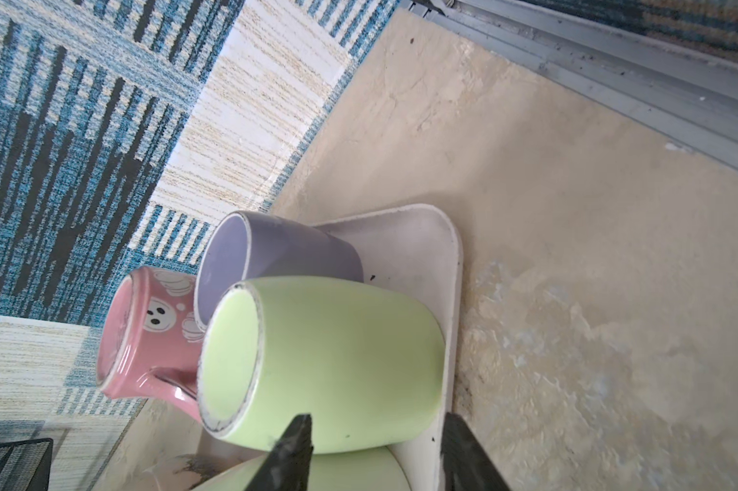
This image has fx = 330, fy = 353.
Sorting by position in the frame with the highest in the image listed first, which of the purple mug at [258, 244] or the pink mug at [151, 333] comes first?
the purple mug
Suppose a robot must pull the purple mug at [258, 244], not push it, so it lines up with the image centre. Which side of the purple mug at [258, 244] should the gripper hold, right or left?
right
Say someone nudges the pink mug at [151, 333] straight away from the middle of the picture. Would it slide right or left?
left
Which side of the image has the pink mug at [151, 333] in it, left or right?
left
